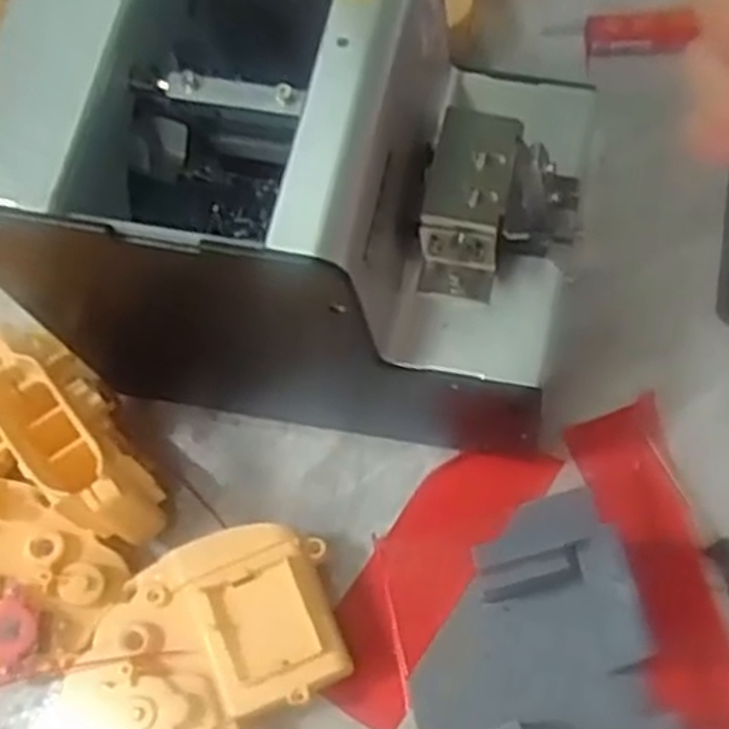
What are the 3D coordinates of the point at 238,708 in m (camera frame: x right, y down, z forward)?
(-0.045, 0.124, 0.318)

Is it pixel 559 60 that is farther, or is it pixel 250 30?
pixel 559 60

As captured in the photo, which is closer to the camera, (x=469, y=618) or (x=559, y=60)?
(x=469, y=618)

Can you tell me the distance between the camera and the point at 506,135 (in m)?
0.313

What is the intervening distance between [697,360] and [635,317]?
33mm

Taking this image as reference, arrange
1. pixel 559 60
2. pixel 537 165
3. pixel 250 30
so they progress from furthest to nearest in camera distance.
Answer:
pixel 559 60 → pixel 250 30 → pixel 537 165

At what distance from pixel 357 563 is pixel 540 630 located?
80 millimetres

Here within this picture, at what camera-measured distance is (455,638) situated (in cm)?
33.0

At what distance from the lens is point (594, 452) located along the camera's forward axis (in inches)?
14.33

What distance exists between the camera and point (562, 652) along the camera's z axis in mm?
327

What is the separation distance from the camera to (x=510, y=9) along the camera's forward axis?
0.469 metres

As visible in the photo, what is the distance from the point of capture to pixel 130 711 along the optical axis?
0.321m

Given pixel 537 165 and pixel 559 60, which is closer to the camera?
pixel 537 165

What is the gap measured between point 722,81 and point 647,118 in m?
0.187

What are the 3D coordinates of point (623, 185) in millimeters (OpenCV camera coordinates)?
(119, -80, 407)

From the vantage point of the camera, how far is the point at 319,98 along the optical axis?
27.8cm

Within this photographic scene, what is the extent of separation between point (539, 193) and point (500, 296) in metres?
0.042

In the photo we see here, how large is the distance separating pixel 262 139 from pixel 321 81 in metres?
0.046

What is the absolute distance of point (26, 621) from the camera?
0.339 metres

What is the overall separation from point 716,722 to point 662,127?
27.1 centimetres

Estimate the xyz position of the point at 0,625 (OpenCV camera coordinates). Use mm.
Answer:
(-128, 95, 334)

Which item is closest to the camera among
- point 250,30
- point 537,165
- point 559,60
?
point 537,165

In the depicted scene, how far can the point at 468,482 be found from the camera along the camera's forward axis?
36.6 cm
